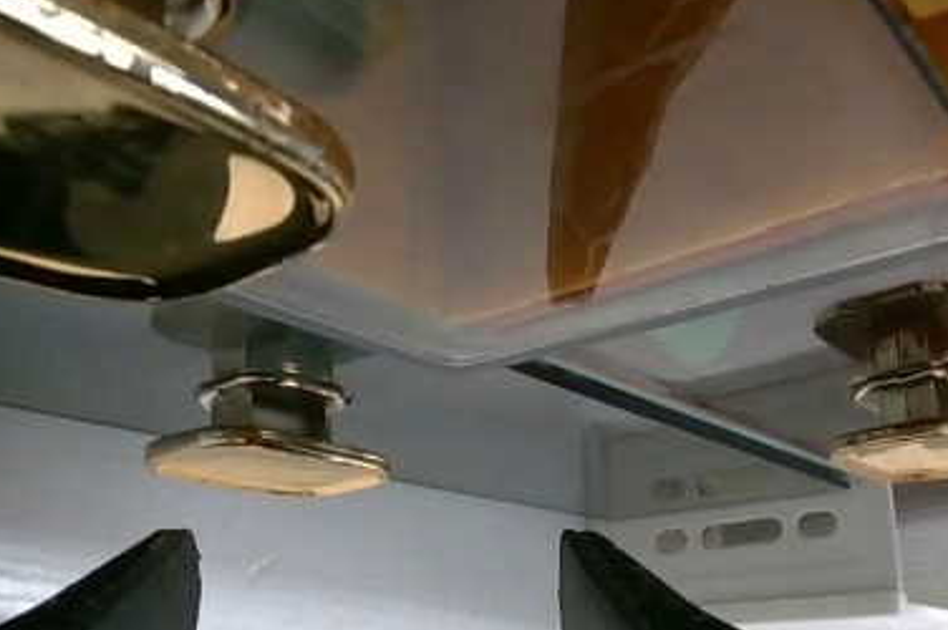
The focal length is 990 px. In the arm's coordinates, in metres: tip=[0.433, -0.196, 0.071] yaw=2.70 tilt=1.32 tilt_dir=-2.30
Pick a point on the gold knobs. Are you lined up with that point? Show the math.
Gold knobs: pixel (265, 442)
Spot straight below the gripper: (149, 592)
Gap right in the picture ≈ -0.016 m, ignoring height (the point only appears right of the landing spot because of the viewpoint)
Gap up in the picture ≈ 0.015 m
Picture right, in the arm's axes = (cos(yaw), sin(yaw)) = (cos(2.70), sin(2.70)) = (-0.904, 0.427)
Picture up, in the arm's axes = (-sin(yaw), cos(yaw)) = (-0.427, -0.904)
Move = gap right · picture right + gap up · picture up = -0.016 · (-0.904, 0.427) + 0.015 · (-0.427, -0.904) = (0.008, -0.020) m
Goal = tip + move = (0.433, -0.196) + (0.008, -0.020) = (0.441, -0.216) m
Length of the move = √(0.008² + (-0.020)²) = 0.022 m
Lined up (within 0.02 m)? 0.022 ≥ 0.02, so no
